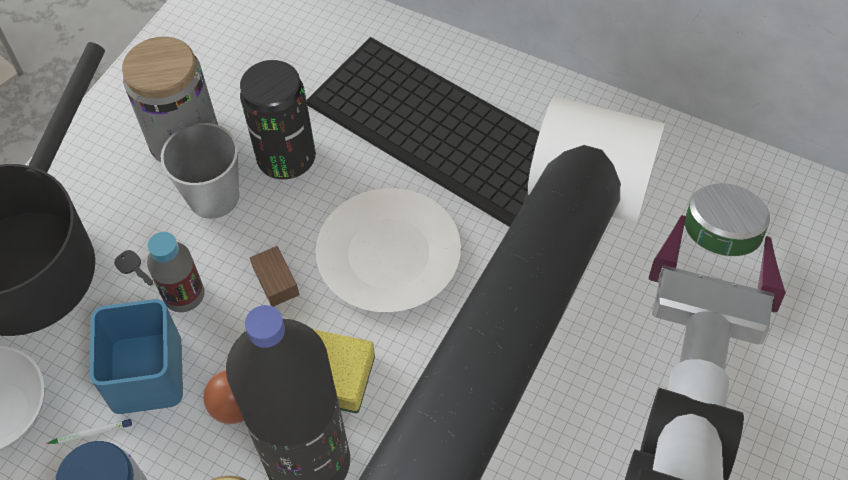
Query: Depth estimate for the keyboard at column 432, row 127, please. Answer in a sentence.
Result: It's roughly 134.3 centimetres from the lens.
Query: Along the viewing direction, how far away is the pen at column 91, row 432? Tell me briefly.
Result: Roughly 115.6 centimetres from the viewpoint.
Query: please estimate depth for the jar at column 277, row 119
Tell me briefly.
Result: Roughly 122.4 centimetres from the viewpoint.
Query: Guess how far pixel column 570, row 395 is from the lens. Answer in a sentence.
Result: The camera is 117.2 centimetres from pixel column 570, row 395.
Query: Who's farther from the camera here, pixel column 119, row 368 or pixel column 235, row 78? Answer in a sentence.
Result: I think pixel column 235, row 78.
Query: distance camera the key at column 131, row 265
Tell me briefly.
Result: Close to 126.6 centimetres.
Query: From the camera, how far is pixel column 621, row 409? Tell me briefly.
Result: About 116.3 centimetres.
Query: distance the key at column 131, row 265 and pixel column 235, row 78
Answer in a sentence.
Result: It comes to 29.4 centimetres.
